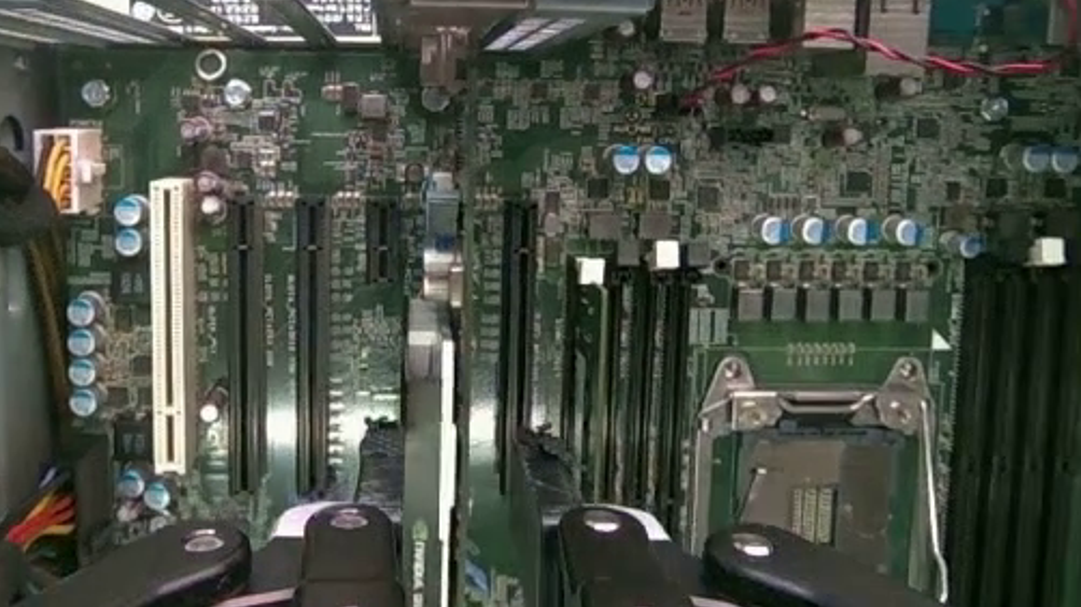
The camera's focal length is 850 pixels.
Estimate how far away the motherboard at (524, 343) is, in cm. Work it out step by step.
Physical size ≈ 27.3 cm
Opposite edges: (74, 388), (964, 300)
Size in pixels = √((964 - 74)² + (388 - 300)²) = 894 px
Distance from the camera = focal length · physical size / size in pixels = 850 · 27.3 / 894 = 26.0 cm
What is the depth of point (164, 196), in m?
0.239
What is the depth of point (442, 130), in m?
0.253
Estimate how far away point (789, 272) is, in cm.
25.8
